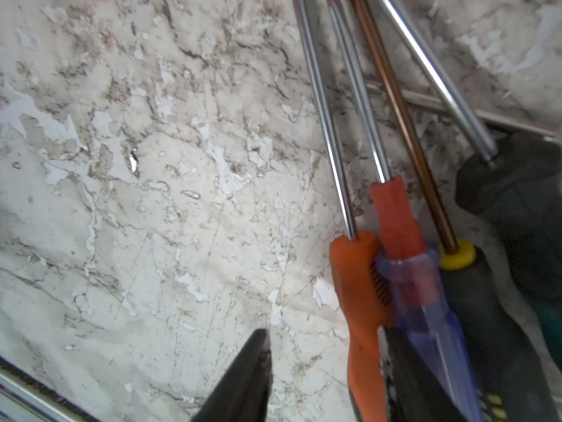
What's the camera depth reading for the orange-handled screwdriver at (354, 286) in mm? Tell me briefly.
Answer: 96 millimeters.
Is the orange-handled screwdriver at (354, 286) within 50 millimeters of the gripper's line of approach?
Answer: yes
